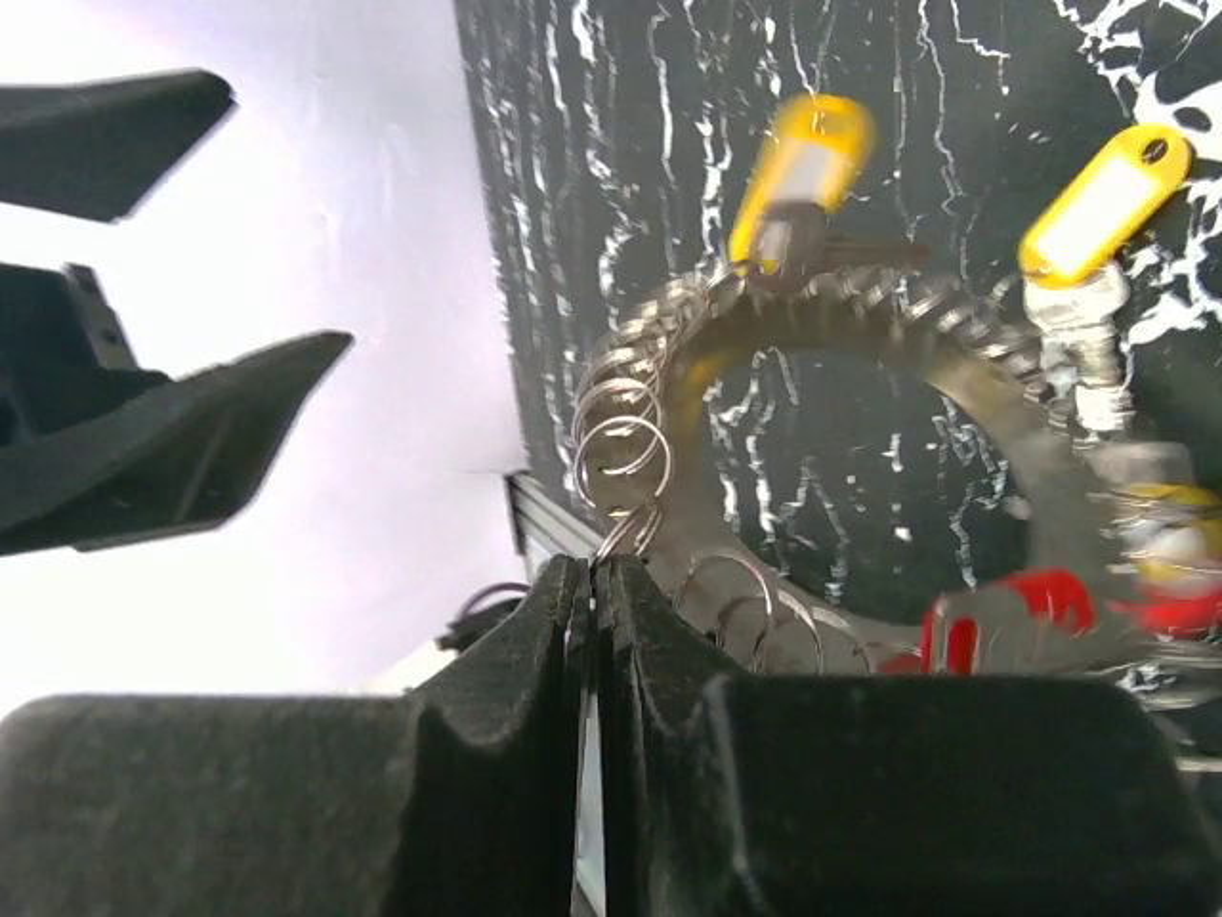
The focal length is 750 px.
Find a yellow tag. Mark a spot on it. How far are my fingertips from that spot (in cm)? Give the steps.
Where the fingertips would meet: pixel (571, 550), depth ≈ 14.9 cm
Yellow tag: pixel (1138, 170), depth ≈ 19.5 cm
Forward = object depth - fingertip depth = 19.5 - 14.9 = 4.6 cm
Right of the fingertips ≈ 14.6 cm
Down from the fingertips ≈ -9.4 cm
Straight-line distance = sqrt(forward^2 + right^2 + down^2) = sqrt(4.6^2 + 14.6^2 + (-9.4)^2) = 18.0 cm
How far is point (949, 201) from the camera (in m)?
0.254
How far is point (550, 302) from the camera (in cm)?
61.3
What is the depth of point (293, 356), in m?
0.215
